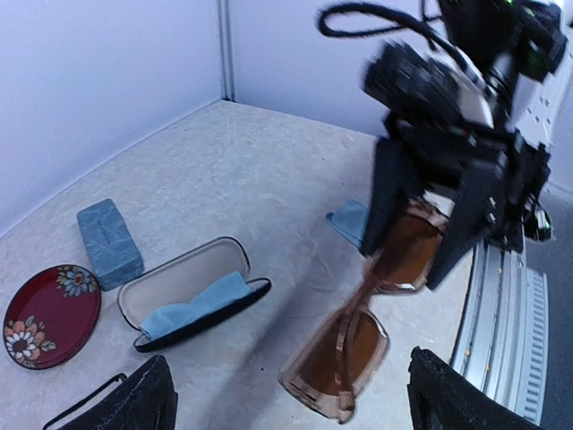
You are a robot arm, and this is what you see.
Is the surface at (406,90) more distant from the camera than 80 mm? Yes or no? yes
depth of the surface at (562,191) Close to 529 mm.
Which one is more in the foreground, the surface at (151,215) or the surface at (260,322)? I'd say the surface at (260,322).
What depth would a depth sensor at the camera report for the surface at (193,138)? Close to 674 mm.
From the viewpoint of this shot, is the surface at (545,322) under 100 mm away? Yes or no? no
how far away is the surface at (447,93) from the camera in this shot Maybe 130 mm.
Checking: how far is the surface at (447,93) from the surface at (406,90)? About 27 mm, straight-line.
